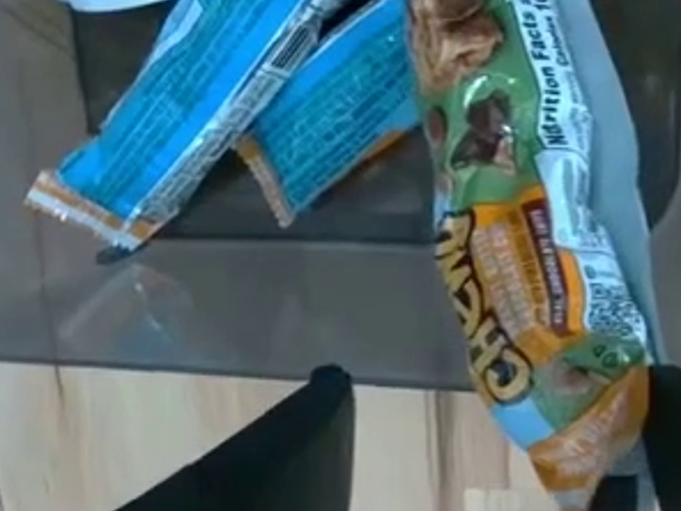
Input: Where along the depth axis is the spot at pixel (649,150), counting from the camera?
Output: 0.188m
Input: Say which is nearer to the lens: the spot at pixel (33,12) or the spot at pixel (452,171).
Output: The spot at pixel (452,171)
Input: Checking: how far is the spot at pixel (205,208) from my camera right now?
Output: 0.234m
